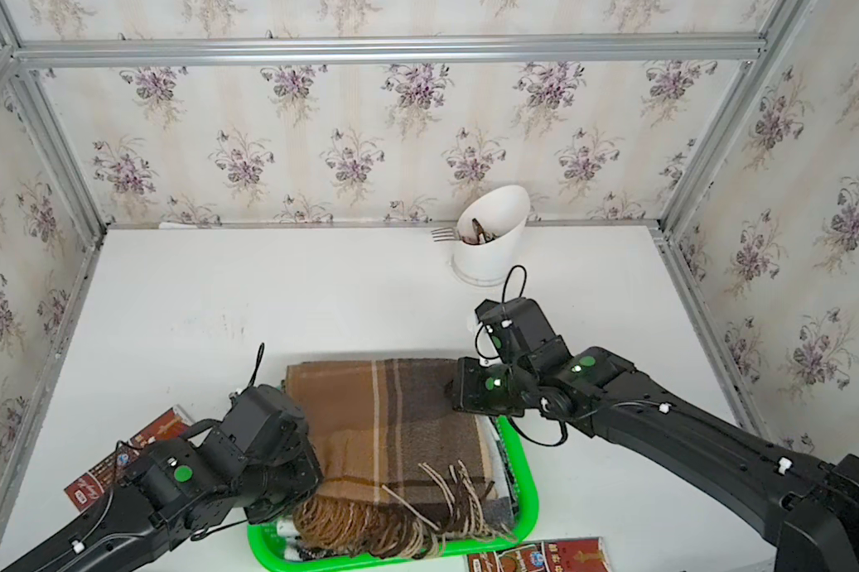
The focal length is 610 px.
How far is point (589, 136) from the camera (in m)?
1.131
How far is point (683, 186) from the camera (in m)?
1.202
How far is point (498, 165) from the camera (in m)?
1.187
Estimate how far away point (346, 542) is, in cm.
73.5
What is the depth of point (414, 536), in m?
0.734
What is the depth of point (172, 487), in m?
0.518
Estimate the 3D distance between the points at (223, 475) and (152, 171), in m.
0.771
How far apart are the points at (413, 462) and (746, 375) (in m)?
0.666
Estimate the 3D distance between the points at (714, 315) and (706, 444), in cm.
75.7
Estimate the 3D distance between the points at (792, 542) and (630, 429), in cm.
14.9
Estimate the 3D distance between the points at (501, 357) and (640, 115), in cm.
66.0
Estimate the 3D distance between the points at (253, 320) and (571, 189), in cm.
68.7
